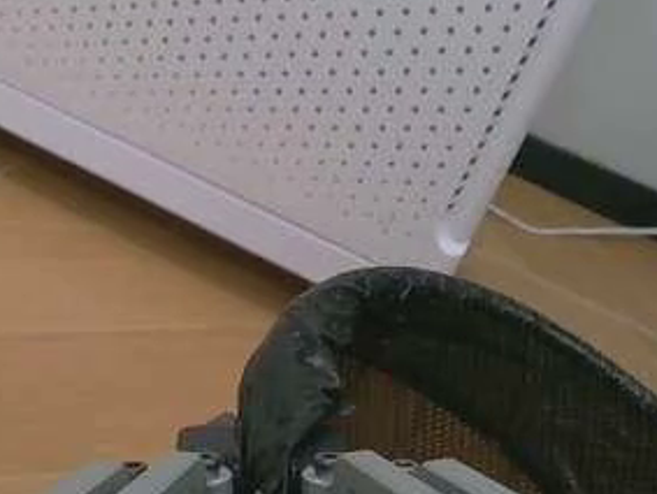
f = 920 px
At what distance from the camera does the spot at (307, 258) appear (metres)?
Roughly 0.763 metres from the viewpoint.
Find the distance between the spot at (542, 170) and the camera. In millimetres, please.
Looks like 1209 millimetres.
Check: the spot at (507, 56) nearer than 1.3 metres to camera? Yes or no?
Yes.
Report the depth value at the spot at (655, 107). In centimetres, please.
114.7 centimetres, roughly.
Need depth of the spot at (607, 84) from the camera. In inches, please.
Its depth is about 45.3 inches.
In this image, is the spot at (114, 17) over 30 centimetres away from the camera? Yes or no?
Yes.
